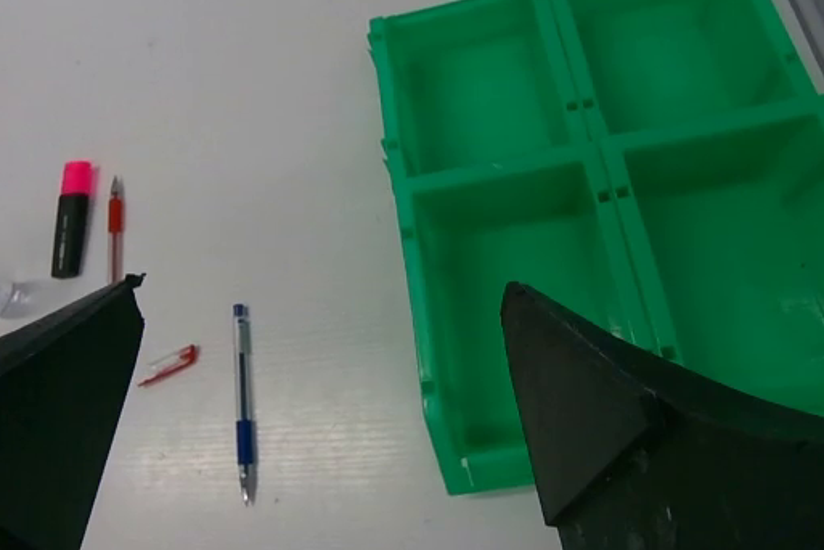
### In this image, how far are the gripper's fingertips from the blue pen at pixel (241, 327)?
Around 33.1 cm to the blue pen at pixel (241, 327).

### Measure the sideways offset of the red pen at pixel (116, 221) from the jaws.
Estimate: 18.8 cm to the left.

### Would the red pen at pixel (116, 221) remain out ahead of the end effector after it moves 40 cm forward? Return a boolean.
false

